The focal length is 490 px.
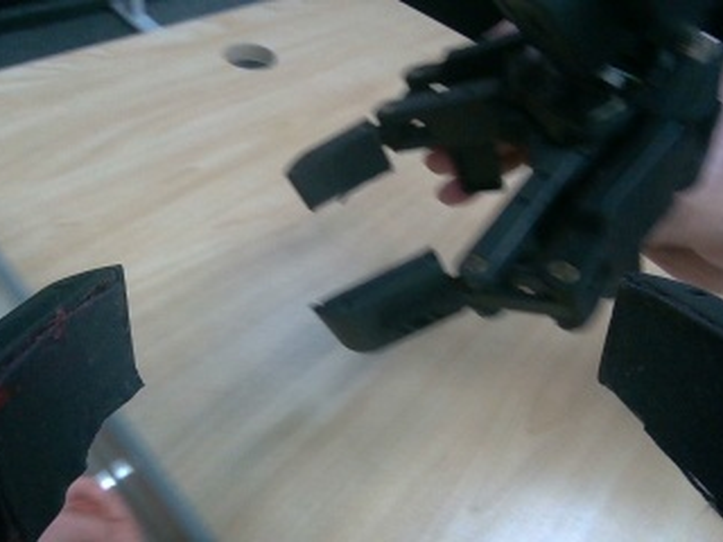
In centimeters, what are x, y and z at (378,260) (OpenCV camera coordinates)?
(1.1, -0.7, 33.5)

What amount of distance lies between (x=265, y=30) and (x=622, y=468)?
489 mm

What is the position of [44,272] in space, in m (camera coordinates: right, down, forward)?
(-0.187, 0.001, 0.271)

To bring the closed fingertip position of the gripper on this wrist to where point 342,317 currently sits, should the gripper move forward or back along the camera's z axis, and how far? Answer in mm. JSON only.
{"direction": "forward", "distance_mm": 34}

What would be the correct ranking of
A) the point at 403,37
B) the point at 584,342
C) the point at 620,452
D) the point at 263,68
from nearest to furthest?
the point at 620,452, the point at 584,342, the point at 263,68, the point at 403,37

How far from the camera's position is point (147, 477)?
217 millimetres

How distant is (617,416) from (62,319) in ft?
1.024

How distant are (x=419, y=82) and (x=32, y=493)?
7.84 inches

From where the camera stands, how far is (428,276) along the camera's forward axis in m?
0.144

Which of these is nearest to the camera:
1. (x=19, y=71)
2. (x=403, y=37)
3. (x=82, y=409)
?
(x=82, y=409)

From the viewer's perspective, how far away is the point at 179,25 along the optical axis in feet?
1.558

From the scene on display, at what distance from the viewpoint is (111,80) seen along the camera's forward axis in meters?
0.398

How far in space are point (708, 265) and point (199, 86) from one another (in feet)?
1.265

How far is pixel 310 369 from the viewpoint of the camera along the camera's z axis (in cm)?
27.2

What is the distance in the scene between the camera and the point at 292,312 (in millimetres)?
293

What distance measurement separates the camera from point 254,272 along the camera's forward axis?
305mm

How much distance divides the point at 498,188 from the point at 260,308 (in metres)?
0.152

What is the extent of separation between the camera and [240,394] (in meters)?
0.254

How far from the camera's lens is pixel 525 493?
257mm

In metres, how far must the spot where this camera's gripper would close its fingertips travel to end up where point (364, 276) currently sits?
0.210

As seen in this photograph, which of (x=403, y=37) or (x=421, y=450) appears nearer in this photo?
(x=421, y=450)

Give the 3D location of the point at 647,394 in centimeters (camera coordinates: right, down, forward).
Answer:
(4.7, 2.0, 8.5)

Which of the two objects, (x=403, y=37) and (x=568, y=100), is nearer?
(x=568, y=100)

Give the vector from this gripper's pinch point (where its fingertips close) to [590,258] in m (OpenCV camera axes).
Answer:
(0.062, -0.010, 0.027)

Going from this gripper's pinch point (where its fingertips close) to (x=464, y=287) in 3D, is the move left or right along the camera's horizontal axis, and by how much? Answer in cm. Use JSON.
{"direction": "right", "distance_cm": 2.9}

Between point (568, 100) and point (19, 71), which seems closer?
point (568, 100)

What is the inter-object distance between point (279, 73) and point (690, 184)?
0.375m
